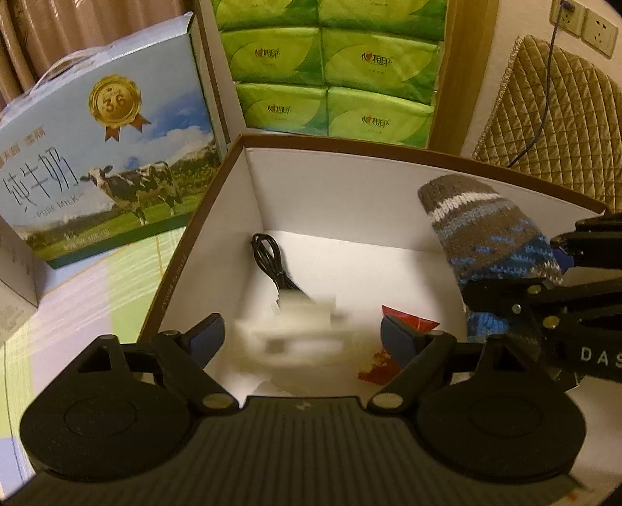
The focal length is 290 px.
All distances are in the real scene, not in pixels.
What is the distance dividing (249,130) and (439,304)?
0.352 m

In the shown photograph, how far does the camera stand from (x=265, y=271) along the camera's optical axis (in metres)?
0.254

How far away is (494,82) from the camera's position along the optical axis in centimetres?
53.4

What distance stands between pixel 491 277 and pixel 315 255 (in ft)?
0.569

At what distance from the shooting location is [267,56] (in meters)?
0.294

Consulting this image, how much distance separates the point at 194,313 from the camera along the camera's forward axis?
0.168m

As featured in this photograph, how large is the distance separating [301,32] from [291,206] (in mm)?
200

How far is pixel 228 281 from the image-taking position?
21.6 centimetres

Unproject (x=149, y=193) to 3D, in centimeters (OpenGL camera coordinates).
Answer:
(-15.2, 5.3, -25.3)

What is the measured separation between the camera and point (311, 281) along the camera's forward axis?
0.856ft

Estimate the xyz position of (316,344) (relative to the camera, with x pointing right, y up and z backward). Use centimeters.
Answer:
(1.0, -7.9, -22.8)

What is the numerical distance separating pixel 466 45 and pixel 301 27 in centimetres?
47.3

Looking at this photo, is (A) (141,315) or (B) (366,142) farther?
(A) (141,315)

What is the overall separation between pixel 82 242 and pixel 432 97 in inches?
17.03

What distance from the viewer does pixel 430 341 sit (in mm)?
98

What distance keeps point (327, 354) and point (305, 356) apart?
0.059ft

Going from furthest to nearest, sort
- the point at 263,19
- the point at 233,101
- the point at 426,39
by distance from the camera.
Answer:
the point at 233,101 → the point at 263,19 → the point at 426,39

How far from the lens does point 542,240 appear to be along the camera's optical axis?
0.115 meters

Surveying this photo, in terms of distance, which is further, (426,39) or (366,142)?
(426,39)

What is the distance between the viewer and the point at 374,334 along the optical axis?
0.230 metres

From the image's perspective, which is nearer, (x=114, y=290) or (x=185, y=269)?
(x=185, y=269)

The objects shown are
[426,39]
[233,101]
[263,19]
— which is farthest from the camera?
[233,101]

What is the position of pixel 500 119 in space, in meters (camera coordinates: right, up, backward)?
(0.474, 0.308, -0.527)
